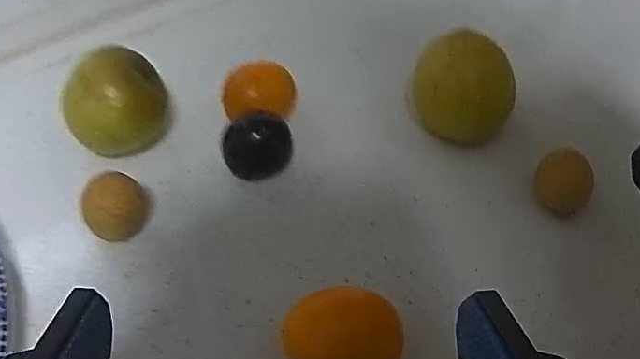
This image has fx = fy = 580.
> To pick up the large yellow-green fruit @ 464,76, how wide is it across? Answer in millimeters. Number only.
47
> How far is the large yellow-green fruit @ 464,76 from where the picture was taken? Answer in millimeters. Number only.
232
